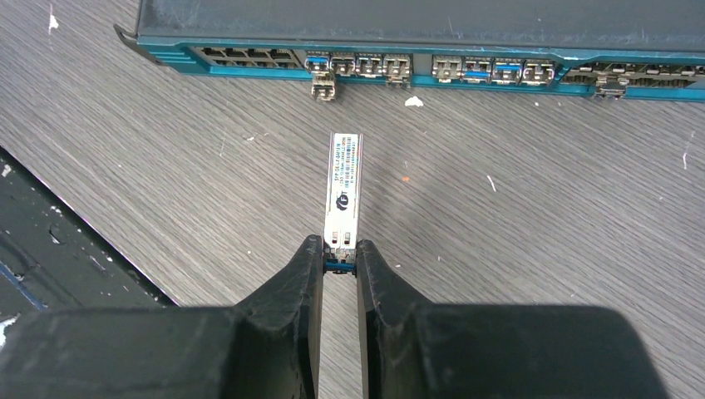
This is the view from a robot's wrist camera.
distance from camera to the SFP plug at <342, 187>? I need it in centimetres.
Answer: Roughly 14.0 centimeters.
Could you estimate how far the surface at <76, 258> is from the camera? I need it in centimetres.
Answer: Roughly 24.9 centimeters.
What is the depth separation between the surface at <370, 154> and the surface at <83, 204>, the farther of the two? I need it in centimetres.
Answer: Roughly 3.7 centimeters.
How much more distant than the surface at <544, 36> is the surface at <373, 181>? I need it in centimetres.
Answer: Roughly 5.2 centimeters.
Please tell me the depth of the surface at <646, 204> as seen from the camera. I need it in centimetres.
Answer: Roughly 18.5 centimeters.
How far does the camera sit from the surface at <251, 229>? I need it in centimetres.
Answer: Roughly 22.7 centimeters.
